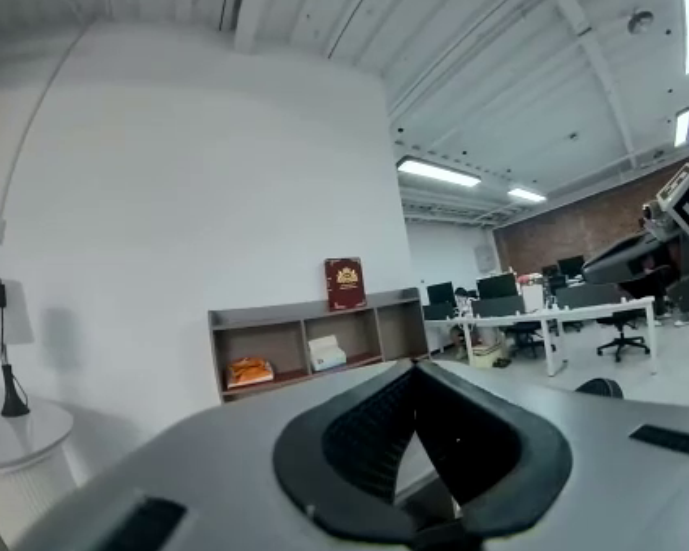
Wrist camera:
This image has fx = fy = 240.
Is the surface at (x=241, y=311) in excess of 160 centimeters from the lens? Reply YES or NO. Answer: NO
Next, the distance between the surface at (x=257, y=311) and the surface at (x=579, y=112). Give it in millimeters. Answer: 3416 millimeters
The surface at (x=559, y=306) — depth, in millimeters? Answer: 1970 millimeters
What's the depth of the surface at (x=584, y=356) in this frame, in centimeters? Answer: 214.1 centimeters
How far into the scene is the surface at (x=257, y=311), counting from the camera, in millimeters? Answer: 985 millimeters
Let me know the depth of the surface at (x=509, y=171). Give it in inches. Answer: 117.7 inches
